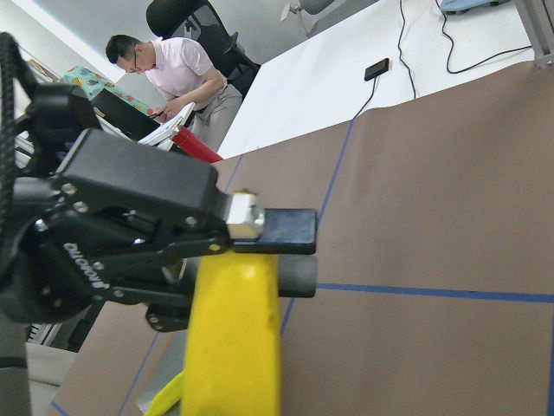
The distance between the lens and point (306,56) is 1473 millimetres.
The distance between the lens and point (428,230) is 591 millimetres.
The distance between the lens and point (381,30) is 1210 millimetres.
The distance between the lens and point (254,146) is 1364 millimetres.
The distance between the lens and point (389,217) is 654 millimetres.
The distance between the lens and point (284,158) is 976 millimetres.
